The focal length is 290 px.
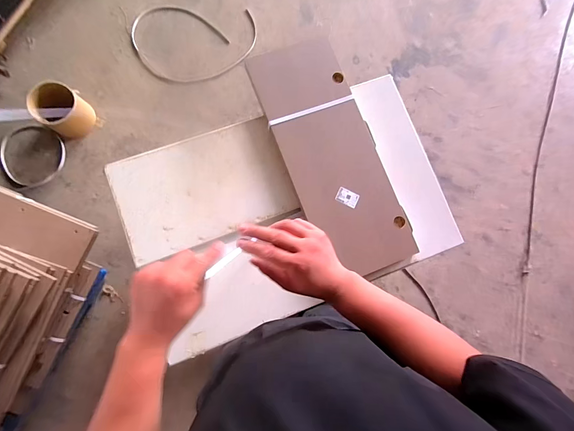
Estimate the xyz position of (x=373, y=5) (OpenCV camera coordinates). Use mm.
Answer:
(543, -1321, 1828)

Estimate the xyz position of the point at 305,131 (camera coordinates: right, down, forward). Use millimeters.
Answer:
(53, -242, 842)

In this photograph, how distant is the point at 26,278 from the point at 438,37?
2.395 metres

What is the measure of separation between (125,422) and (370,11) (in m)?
2.233

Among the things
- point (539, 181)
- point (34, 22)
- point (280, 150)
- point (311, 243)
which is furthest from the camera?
point (539, 181)

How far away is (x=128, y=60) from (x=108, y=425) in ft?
5.940

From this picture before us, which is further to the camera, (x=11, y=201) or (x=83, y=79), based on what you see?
(x=83, y=79)

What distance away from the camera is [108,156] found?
152.5 cm

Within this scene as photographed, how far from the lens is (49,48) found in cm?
156.2

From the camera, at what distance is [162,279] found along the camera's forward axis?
1.228 feet

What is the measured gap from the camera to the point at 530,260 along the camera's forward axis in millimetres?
1713

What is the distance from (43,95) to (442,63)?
7.208 ft

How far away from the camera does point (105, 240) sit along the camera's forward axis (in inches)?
59.21

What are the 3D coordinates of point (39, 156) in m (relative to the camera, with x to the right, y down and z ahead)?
(-1.293, -0.307, 1.519)

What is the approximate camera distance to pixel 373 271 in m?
0.839

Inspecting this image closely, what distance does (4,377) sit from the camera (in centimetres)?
101.9

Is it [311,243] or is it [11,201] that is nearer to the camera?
[311,243]

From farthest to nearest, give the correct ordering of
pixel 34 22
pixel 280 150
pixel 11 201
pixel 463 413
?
pixel 34 22 > pixel 11 201 > pixel 280 150 > pixel 463 413

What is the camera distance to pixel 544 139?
75.65 inches

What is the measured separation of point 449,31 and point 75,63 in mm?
2201

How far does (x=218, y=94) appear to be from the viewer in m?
1.673

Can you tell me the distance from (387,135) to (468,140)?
1152mm

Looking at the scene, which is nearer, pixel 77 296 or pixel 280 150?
pixel 280 150
